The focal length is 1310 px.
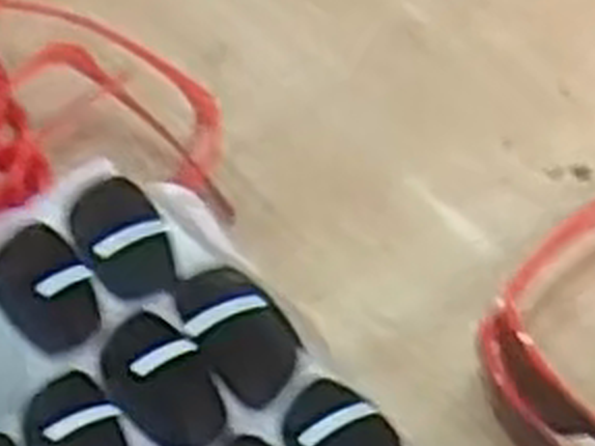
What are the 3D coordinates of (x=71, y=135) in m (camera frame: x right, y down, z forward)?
(-0.110, -0.042, 0.635)

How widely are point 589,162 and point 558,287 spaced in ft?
0.239

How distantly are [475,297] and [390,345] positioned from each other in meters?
0.047

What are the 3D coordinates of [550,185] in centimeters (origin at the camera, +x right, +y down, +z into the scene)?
(12.1, -1.8, 63.9)

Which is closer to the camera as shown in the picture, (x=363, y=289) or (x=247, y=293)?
(x=247, y=293)

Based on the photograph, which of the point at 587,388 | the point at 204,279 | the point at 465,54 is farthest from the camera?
the point at 465,54

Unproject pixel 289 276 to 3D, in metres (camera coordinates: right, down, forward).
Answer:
(-0.004, 0.025, 0.612)

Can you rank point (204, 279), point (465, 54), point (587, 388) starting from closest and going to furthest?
point (204, 279) < point (587, 388) < point (465, 54)

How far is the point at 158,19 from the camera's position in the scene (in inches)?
27.32

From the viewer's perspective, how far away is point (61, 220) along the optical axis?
0.483m

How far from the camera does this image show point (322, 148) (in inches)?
25.69

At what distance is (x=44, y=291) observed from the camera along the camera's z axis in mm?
493

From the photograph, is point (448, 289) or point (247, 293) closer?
point (247, 293)

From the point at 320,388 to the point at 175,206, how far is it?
87 mm

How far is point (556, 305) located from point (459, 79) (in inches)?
5.26

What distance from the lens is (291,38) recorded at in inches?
27.16

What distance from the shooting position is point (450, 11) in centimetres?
69.7

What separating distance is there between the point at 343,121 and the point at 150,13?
0.402 ft

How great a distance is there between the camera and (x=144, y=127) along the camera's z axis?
0.634 metres

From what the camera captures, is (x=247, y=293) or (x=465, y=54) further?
(x=465, y=54)

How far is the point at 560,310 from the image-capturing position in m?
0.604

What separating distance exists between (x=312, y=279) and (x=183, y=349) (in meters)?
0.163

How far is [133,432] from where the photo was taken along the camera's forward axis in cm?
43.4
